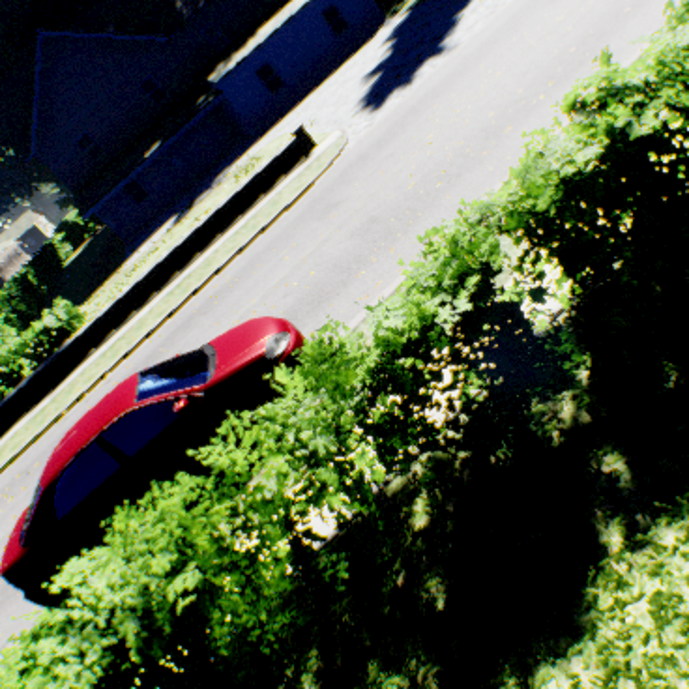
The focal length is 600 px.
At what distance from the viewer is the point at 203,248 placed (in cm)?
1993

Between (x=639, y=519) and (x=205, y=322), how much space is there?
38.1 ft

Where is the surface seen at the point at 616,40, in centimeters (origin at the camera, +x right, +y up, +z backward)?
(488, 548, -1011)

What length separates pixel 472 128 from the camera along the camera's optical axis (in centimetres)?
1172

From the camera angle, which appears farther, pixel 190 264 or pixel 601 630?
pixel 190 264

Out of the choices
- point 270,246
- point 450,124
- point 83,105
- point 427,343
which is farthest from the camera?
point 83,105

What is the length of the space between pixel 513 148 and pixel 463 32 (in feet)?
34.3

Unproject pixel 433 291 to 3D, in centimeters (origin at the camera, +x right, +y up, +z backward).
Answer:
(70, 44, -462)

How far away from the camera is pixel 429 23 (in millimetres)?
23396

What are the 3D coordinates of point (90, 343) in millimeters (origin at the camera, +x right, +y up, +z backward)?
(-8142, 152, -19850)

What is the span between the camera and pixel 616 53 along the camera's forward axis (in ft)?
31.9

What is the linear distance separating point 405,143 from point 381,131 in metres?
2.49

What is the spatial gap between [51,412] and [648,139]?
17137mm

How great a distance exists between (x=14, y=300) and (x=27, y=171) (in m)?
49.5

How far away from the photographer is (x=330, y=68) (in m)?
33.5

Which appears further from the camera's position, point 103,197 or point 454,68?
point 103,197

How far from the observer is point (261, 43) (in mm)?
31934

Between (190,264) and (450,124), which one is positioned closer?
(450,124)

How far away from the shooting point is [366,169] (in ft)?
47.8

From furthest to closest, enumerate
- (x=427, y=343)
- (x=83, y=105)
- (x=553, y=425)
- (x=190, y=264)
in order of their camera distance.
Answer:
(x=83, y=105) > (x=190, y=264) > (x=553, y=425) > (x=427, y=343)

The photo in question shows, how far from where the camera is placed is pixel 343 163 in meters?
16.3

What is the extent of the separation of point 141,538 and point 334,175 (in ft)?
42.8

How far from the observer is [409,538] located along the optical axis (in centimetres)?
552
